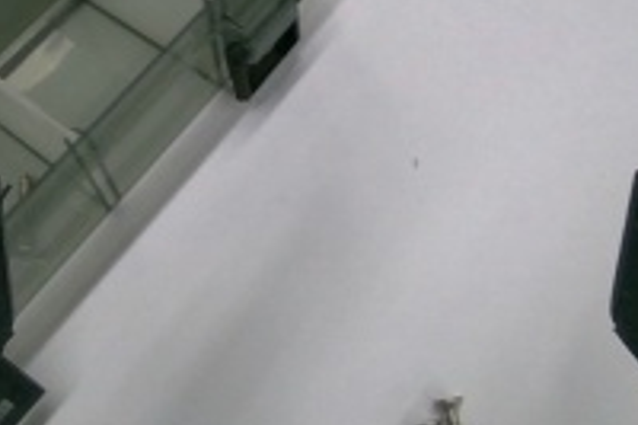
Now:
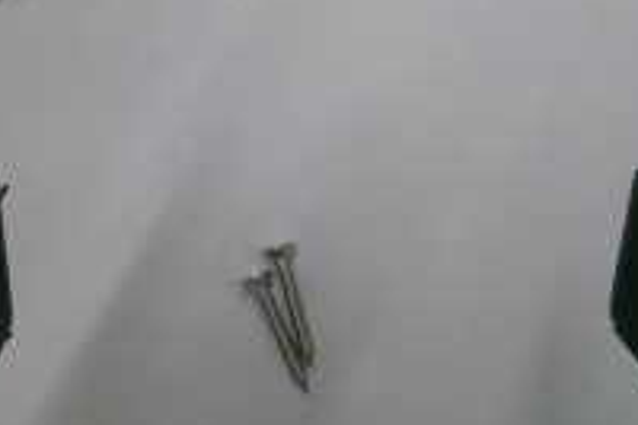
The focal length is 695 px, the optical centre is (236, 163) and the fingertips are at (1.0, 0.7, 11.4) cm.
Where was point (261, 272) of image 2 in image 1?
[432, 420]
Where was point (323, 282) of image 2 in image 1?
out of view
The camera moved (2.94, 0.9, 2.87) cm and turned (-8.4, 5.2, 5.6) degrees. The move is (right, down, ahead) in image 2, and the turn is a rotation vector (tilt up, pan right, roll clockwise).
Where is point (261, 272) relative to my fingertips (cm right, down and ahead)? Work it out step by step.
In image 1: (432, 420)
Lens distortion: small
Without the rotation = (432, 420) rotated by (8.4, -5.2, -5.6) degrees = (377, 289)
Parallax in x = 377 - 261 = 116 px
Pixels from centre = 377 - 236 = 141 px
Depth = (focal length × move right - pixels from centre × move ahead) / parallax = (695 × 2.94 - 141 × 2.87) / 116 = (2043.3 - 404.67) / 116 = 1638.63 / 116 = 14.1 cm
Right of the camera = (x - centre x) × depth / focal length = (261 - 236) × 14.1 / 695 = 0.5 cm
Down from the camera = (y - centre y) × depth / focal length = (272 - 163) × 14.1 / 695 = 2.2 cm
From the fingertips = (right, down, depth) - fingertips = (0.5, 2.2, 14.1) - (1.0, 0.7, 11.4) = (-0.5, 1.5, 2.7) cm
Between the fingers? no
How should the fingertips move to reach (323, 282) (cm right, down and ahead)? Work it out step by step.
In image 1: out of view, so can't triangulate
Depth ≈ 14.2 cm
Right of the camera = (x - centre x) × depth / focal length = (323 - 236) × 14.2 / 695 = 1.8 cm
Down from the camera = (y - centre y) × depth / focal length = (282 - 163) × 14.2 / 695 = 2.4 cm
From the fingertips = (right, down, depth) - fingertips = (1.8, 2.4, 14.2) - (1.0, 0.7, 11.4) = (0.8, 1.7, 2.8) cm
Between the fingers? no
